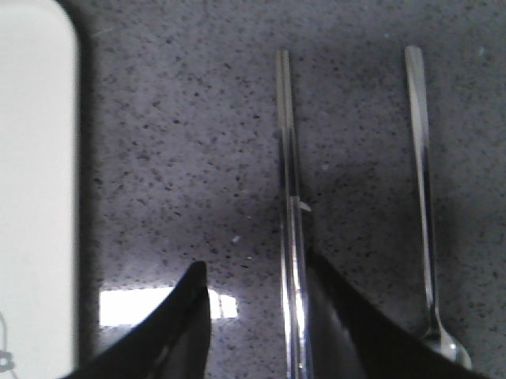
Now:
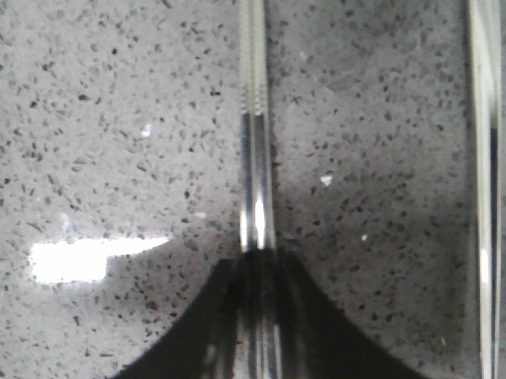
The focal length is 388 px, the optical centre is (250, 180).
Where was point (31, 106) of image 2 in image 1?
[144, 127]
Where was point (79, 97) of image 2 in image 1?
[174, 121]
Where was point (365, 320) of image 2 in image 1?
[352, 257]
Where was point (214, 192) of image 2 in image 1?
[254, 176]
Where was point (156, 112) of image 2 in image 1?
[220, 129]
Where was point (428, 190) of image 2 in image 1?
[388, 171]
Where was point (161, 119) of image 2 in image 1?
[223, 133]
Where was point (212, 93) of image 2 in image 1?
[254, 117]
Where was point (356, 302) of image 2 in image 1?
[346, 245]
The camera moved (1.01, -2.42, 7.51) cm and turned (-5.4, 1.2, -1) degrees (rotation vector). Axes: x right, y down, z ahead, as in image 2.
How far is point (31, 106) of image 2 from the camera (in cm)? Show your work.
In image 1: (144, 127)
Lens distortion: small
Without the rotation = (144, 127) rotated by (5.4, -1.2, 1) degrees = (135, 87)
Shift in x = 135 − 31 = 104 px
Pixels from centre = 135 − 250 = -115 px
Depth = (focal length × move right − pixels from centre × move ahead) ÷ shift = (388 × 1.01 − (-115) × 7.51) ÷ 104 = (391.88 − (-863.65)) ÷ 104 = 1255.53 ÷ 104 = 12.1 cm
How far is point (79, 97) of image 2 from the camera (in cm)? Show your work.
In image 1: (174, 121)
Lens distortion: small
Without the rotation = (174, 121) rotated by (5.4, -1.2, 1) degrees = (165, 81)
Shift in x = 165 − 79 = 86 px
Pixels from centre = 165 − 250 = -85 px
Depth = (focal length × move right − pixels from centre × move ahead) ÷ shift = (388 × 1.01 − (-85) × 7.51) ÷ 86 = (391.88 − (-638.35)) ÷ 86 = 1030.23 ÷ 86 = 12.0 cm
